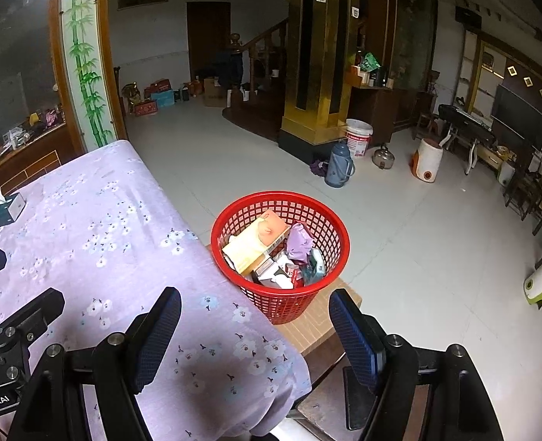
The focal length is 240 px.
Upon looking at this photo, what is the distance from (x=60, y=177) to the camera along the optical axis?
538mm

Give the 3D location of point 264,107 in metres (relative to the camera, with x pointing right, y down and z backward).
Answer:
(-0.062, -1.385, -2.701)

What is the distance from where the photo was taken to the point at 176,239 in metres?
0.365

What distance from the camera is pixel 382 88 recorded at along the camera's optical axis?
2005mm

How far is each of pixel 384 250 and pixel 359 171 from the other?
964 mm

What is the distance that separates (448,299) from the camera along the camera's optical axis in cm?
111.8

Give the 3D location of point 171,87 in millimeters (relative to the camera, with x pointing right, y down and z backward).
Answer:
(-1873, -2600, -3823)

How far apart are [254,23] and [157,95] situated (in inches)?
99.51

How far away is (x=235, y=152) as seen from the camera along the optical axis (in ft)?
7.464

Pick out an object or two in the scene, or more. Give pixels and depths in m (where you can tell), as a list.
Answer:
- purple wrapper (300,246): 0.413 m
- gold pillar (318,56): 1.530 m
- red mesh basket (322,211)
- blue thermos (341,165): 1.727 m
- orange-and-cream carton (256,240): 0.357 m
- white bucket (358,141): 2.171 m

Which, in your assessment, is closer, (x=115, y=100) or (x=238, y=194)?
(x=115, y=100)

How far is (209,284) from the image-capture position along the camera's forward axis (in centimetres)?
30.6

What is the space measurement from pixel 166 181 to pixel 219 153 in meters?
0.636

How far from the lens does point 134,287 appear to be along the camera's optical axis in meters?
0.296

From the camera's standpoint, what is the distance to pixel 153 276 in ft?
1.022

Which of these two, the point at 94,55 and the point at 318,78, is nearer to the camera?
the point at 94,55

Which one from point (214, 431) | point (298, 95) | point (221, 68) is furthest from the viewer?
point (221, 68)

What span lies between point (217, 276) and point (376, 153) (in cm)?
239.1
